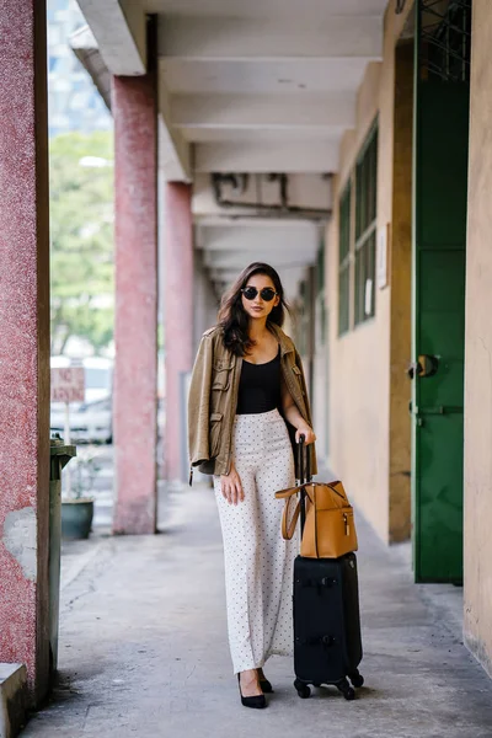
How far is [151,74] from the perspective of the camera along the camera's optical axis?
8703 millimetres

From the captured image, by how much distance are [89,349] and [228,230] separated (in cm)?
2154

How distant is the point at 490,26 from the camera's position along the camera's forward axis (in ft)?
14.7

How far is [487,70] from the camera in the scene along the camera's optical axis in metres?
4.53

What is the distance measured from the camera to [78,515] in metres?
8.45

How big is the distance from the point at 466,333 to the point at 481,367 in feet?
1.19

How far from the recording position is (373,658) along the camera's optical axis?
15.9ft

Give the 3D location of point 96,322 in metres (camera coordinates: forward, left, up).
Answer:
(30.67, 4.79, 1.48)

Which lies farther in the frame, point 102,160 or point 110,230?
point 110,230

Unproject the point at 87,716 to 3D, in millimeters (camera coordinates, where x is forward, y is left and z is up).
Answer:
(4039, 668, -1468)

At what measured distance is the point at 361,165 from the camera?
10.5m

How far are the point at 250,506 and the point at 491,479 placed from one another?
1.13 m

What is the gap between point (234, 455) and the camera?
422 cm

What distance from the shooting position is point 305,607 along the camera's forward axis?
4.11 metres

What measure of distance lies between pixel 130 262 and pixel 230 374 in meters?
4.84

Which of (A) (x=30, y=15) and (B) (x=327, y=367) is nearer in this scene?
(A) (x=30, y=15)

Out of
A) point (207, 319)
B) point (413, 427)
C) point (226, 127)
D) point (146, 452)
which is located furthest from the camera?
point (207, 319)

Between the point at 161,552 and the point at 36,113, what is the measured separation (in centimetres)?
466

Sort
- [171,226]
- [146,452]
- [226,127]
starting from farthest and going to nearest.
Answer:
1. [171,226]
2. [226,127]
3. [146,452]

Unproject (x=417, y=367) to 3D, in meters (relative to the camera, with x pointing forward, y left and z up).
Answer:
(6.17, -1.11, 0.01)

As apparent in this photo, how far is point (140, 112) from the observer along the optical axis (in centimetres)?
879

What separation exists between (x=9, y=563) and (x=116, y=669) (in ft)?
3.25

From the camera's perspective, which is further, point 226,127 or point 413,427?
point 226,127
